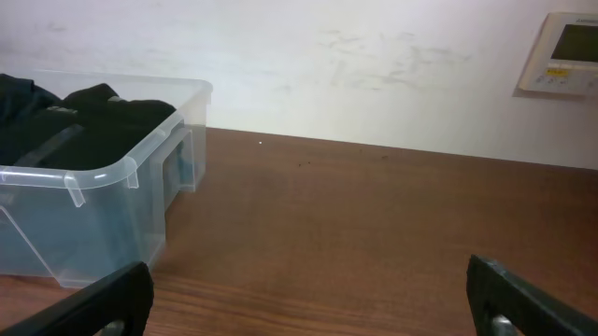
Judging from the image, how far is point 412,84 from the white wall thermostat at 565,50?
24.6 cm.
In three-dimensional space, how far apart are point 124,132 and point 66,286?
15.7 cm.
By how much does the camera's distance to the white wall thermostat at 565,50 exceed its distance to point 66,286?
21.5 cm.
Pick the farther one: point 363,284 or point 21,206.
Point 363,284.
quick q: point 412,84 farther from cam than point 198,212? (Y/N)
Y.
